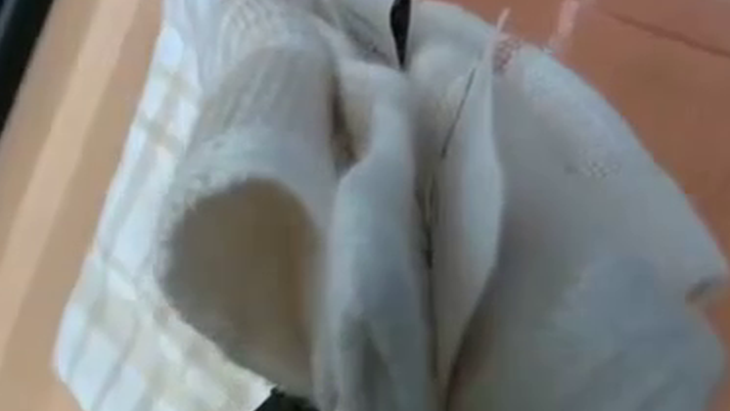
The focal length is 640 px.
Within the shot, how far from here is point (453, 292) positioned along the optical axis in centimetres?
6.9

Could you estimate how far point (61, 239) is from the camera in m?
0.32

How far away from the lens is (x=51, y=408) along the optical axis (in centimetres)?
30.3

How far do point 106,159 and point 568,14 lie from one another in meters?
0.22

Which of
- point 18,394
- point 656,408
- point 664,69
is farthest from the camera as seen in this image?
point 18,394

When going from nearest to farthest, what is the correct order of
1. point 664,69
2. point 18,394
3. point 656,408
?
1. point 656,408
2. point 664,69
3. point 18,394

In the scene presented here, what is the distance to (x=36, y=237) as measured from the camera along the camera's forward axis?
32.0cm

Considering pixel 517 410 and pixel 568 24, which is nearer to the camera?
pixel 517 410

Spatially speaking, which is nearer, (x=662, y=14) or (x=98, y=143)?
(x=662, y=14)

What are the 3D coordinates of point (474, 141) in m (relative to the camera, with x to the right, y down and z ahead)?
(0.013, -0.007, 0.075)

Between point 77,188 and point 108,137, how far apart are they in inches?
1.20

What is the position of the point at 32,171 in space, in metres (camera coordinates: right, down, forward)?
(-0.175, -0.018, 0.327)

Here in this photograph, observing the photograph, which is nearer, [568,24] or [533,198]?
[533,198]

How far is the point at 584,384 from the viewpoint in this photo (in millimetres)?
62

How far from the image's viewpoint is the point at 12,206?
12.88 inches

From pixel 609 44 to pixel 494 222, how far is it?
0.634 ft

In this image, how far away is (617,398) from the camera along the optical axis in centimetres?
6.1

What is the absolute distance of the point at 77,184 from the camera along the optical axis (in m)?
0.32

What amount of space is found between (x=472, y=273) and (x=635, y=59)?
19.3cm

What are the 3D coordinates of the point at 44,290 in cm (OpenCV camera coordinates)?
(-16.3, 4.3, 31.4)

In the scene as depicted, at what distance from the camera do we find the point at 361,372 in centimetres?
6.3

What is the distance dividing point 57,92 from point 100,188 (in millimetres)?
61

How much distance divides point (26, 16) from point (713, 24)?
0.32 m
